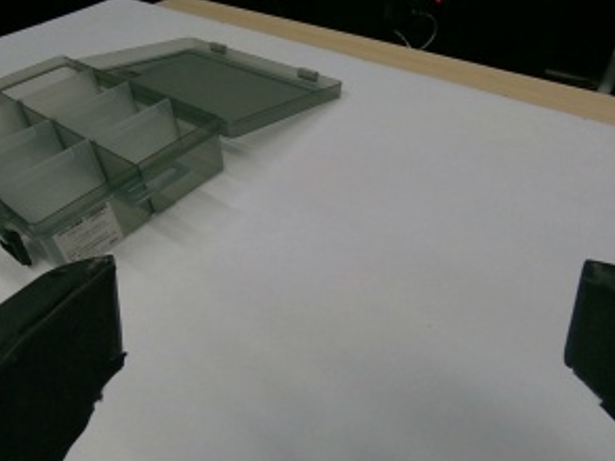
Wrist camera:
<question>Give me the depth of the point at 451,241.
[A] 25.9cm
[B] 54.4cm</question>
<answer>[A] 25.9cm</answer>
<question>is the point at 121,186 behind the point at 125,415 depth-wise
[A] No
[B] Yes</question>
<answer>[B] Yes</answer>
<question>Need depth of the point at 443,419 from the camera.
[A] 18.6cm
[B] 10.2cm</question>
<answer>[A] 18.6cm</answer>
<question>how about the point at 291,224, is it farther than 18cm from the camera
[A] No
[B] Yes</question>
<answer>[B] Yes</answer>
